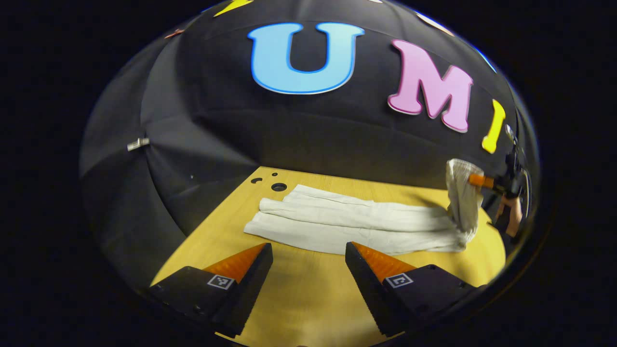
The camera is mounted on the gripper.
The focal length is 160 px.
In this picture, how far from the camera is the spot at <352, 88> in cm? Format: JSON Answer: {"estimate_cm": 34.4}
In this picture, how far from the camera is the spot at <203, 217> in cm? Format: JSON Answer: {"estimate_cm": 56.3}
In this picture, how far from the camera is the spot at <315, 242> in cm? Format: JSON Answer: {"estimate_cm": 31.9}
In this picture, how far from the camera is the spot at <216, 132> in cm? Format: JSON Answer: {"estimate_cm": 50.0}
In this picture, how far from the camera is the spot at <382, 131> in cm? Format: JSON Answer: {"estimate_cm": 41.8}
In this picture, how far from the camera is the spot at <304, 151> in cm? Format: JSON Answer: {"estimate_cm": 53.6}
Tell me the distance from the camera to the spot at <302, 169>. Give it in cm. Format: JSON Answer: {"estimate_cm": 60.9}
